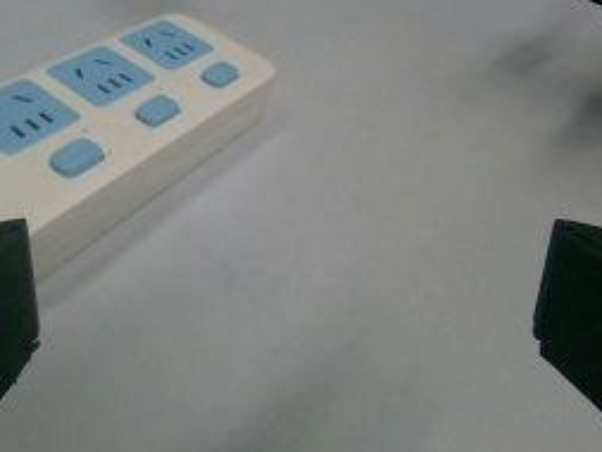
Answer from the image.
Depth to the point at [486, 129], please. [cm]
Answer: I'd estimate 31.4 centimeters.
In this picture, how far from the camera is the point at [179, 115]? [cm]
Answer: Maybe 20.5 centimeters.
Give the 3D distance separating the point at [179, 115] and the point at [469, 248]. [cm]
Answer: ~14.0 centimeters
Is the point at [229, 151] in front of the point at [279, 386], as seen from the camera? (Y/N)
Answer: N
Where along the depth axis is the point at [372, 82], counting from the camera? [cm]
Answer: Approximately 31.7 centimeters.
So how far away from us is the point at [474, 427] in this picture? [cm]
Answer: 18.1 centimeters or so.
